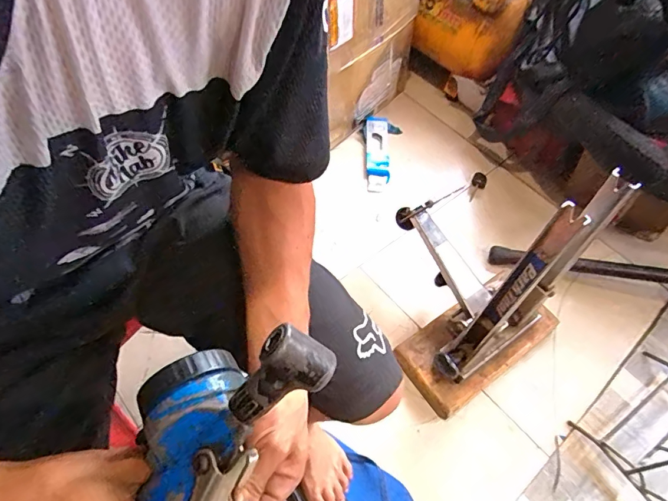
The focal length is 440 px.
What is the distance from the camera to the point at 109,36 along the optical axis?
0.211 meters

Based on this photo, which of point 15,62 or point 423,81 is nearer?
point 15,62

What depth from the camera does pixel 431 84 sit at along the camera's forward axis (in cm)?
147.7

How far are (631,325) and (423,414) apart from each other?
57.7cm

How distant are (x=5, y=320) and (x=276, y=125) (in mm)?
320

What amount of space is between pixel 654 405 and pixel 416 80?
1.162 m

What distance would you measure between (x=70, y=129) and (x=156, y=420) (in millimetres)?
167

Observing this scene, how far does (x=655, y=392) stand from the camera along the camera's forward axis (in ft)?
3.162

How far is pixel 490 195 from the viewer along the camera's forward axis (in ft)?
4.075

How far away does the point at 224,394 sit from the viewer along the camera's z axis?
264 mm

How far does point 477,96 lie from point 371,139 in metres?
0.367

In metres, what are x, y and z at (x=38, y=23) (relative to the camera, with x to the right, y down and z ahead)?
(-0.121, -0.093, 0.188)

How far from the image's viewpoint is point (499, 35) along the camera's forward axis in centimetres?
127.9

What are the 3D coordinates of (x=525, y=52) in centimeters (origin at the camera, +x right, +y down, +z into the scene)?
(53.3, -54.9, 119.3)

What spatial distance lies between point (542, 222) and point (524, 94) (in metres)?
0.380

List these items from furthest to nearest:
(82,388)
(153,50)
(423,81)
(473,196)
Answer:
(423,81), (473,196), (82,388), (153,50)

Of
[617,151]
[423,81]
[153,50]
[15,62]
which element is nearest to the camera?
[15,62]

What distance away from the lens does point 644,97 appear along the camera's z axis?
98.9cm

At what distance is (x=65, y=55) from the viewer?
0.674 ft

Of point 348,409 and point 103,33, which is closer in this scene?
point 103,33

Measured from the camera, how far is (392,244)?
45.74 inches

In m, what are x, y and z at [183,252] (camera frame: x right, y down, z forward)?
(-0.168, 0.002, 0.505)
